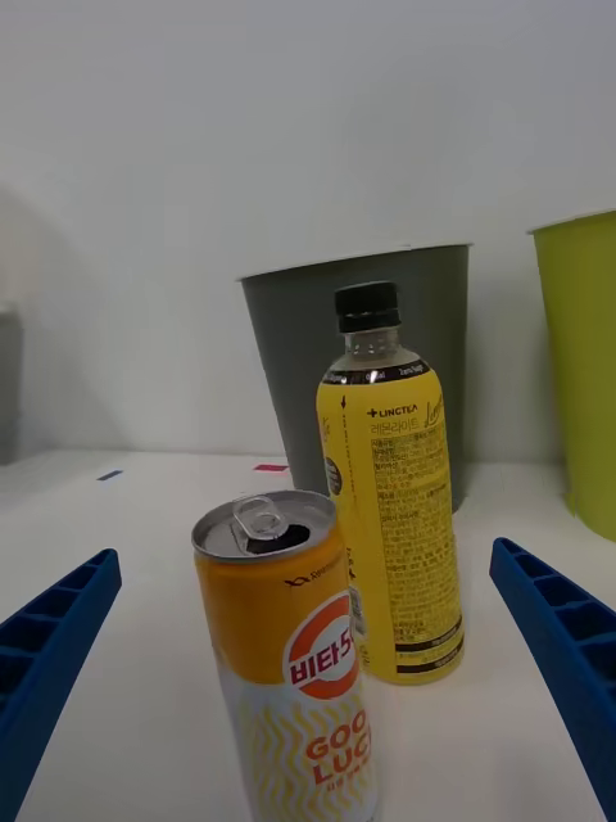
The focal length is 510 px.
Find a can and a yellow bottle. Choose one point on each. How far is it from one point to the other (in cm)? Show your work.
Can: at (289, 641), depth ≈ 15.8 cm
Yellow bottle: at (389, 507), depth ≈ 23.7 cm
Offset across the image ≈ 5.2 cm
Depth offset = 23.7 − 15.8 = 7.9 cm
Distance = √(offset across the image² + depth offset²) = √(5.2² + 7.9²) = 9.5 cm
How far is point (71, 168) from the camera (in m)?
0.714
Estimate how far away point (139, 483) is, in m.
0.662
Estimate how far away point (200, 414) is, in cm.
73.9
